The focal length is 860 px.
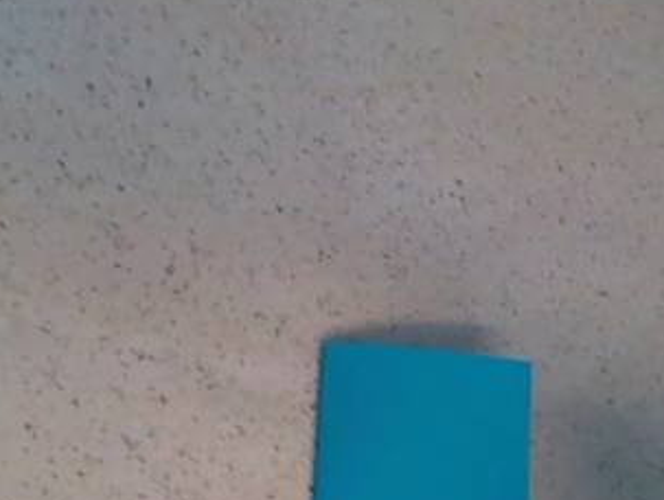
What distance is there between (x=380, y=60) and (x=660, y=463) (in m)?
0.27

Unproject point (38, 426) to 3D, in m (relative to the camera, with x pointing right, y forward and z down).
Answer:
(-0.109, 0.307, 0.066)

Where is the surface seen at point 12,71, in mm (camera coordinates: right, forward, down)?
(-130, 343, -72)

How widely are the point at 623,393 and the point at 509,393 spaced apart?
11.7 cm

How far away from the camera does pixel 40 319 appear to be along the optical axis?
0.32 metres

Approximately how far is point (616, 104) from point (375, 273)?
0.23m

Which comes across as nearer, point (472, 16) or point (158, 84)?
point (158, 84)

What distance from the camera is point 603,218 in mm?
505

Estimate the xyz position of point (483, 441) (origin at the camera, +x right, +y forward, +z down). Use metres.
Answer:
(0.067, 0.378, 0.085)

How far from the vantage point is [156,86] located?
37.5cm

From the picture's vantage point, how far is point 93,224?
1.121 feet

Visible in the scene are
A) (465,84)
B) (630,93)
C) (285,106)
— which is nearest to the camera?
(285,106)

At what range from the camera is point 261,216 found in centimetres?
38.5

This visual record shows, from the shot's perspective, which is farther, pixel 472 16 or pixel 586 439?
pixel 472 16

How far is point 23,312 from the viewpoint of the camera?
1.040ft

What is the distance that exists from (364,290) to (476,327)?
6.7 cm

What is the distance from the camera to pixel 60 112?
34.9 centimetres

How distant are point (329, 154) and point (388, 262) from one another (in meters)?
0.06

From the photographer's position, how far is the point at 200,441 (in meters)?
0.34

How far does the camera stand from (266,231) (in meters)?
0.38

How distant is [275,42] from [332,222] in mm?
91

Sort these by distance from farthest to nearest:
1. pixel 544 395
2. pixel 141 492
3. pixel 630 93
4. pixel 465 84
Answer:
1. pixel 630 93
2. pixel 465 84
3. pixel 544 395
4. pixel 141 492

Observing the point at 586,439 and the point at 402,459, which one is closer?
the point at 402,459
